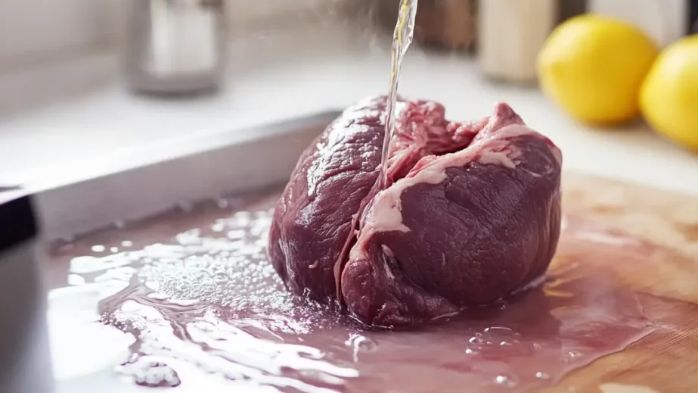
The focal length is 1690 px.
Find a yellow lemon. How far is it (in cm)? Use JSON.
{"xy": [596, 69], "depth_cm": 105.6}
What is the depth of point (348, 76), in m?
1.279
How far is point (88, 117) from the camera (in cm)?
113.6
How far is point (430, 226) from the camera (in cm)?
76.4
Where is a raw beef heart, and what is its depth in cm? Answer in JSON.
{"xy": [420, 215], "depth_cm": 76.5}
